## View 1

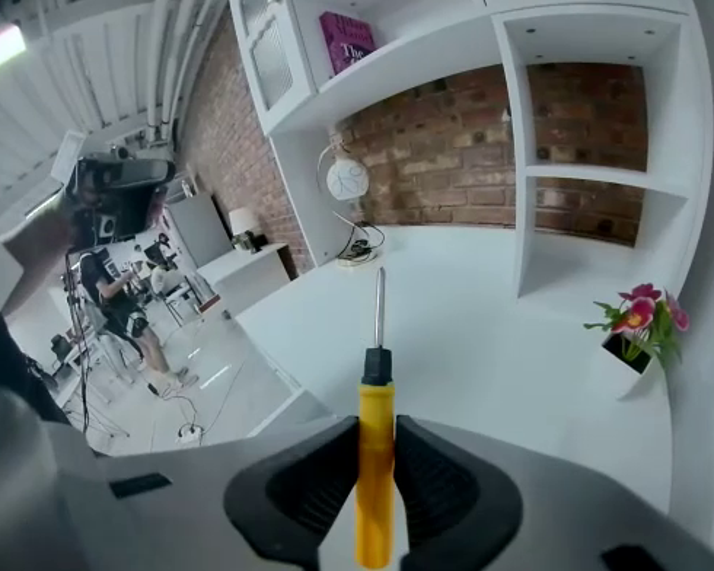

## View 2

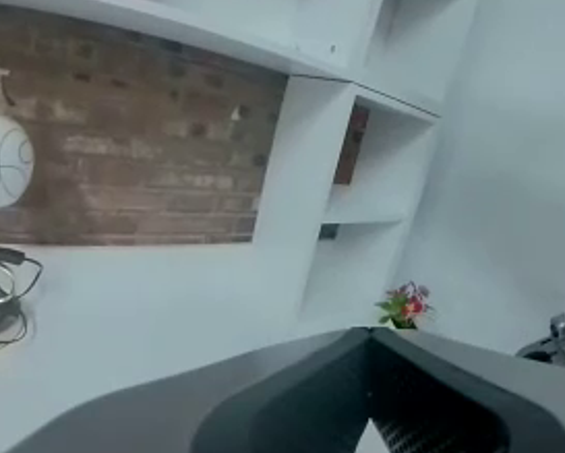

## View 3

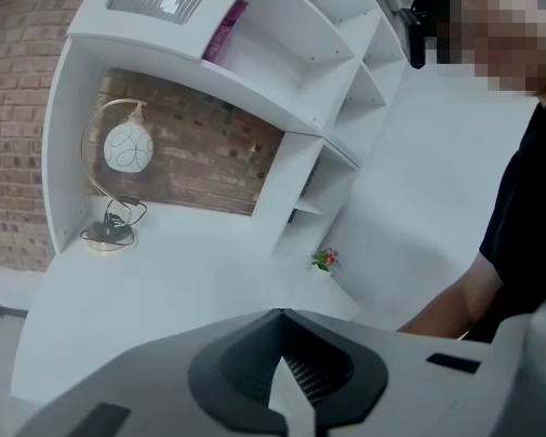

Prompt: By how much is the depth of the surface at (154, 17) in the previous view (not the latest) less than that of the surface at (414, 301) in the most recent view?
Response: 20 cm.

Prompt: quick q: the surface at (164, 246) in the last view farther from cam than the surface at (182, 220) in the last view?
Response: No.

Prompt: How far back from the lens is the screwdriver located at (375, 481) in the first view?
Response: 9 cm.

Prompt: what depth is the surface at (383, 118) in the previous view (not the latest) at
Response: 77 cm.

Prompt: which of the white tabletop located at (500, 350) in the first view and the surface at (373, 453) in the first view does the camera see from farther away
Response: The white tabletop located at (500, 350) in the first view.

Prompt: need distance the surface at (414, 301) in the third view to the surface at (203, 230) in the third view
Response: 102 cm.

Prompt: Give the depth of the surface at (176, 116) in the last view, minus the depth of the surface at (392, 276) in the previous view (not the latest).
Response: -29 cm.

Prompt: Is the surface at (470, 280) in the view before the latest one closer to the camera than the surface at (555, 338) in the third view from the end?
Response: No.

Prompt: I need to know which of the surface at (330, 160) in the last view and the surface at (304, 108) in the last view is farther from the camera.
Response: The surface at (330, 160) in the last view.

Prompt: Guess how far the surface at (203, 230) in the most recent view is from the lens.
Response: 69 cm.

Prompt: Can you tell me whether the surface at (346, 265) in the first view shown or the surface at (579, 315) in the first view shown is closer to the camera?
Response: The surface at (579, 315) in the first view shown.

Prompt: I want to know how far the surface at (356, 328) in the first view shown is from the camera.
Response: 47 cm.

